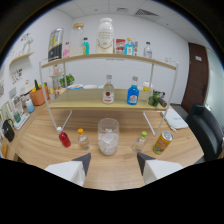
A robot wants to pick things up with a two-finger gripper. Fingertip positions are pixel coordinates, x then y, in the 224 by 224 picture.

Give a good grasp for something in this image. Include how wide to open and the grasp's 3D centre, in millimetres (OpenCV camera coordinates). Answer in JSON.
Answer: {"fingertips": [[95, 131], [121, 132]], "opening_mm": 83, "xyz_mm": [-11, 60, 265]}

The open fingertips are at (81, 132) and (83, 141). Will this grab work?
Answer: No

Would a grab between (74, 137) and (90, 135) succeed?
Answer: Yes

